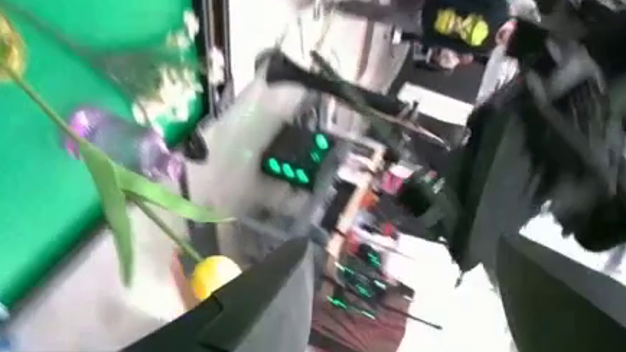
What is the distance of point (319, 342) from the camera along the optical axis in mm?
4593

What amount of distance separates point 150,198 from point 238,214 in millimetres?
3558

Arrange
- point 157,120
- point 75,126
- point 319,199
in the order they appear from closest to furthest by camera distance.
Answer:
point 75,126
point 157,120
point 319,199

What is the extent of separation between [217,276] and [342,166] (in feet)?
12.990

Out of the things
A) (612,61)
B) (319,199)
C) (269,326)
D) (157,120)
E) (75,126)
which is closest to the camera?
(269,326)

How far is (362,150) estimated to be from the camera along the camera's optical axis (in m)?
4.568

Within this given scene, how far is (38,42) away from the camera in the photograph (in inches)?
19.51

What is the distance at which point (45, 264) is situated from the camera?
1.992 feet

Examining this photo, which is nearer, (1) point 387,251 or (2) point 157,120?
(2) point 157,120

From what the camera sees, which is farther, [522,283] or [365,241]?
[365,241]

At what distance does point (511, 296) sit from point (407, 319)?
454.0 centimetres

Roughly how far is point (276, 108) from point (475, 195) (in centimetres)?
379.2

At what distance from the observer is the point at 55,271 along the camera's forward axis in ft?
2.021

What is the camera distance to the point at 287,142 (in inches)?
165.07

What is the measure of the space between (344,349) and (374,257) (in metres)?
1.025

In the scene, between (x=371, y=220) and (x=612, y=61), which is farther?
(x=371, y=220)

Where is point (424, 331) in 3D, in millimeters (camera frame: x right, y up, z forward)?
(1060, -1465, 4310)

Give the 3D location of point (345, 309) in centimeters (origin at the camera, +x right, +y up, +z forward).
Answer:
(32.0, -128.1, 445.7)

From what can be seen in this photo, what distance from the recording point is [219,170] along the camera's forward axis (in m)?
3.268

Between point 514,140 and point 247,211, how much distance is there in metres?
3.920

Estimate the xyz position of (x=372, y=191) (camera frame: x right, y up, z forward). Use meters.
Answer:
(0.555, -0.138, 4.232)

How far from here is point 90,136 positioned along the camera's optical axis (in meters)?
0.557

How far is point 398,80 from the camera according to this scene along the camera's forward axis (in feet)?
20.710
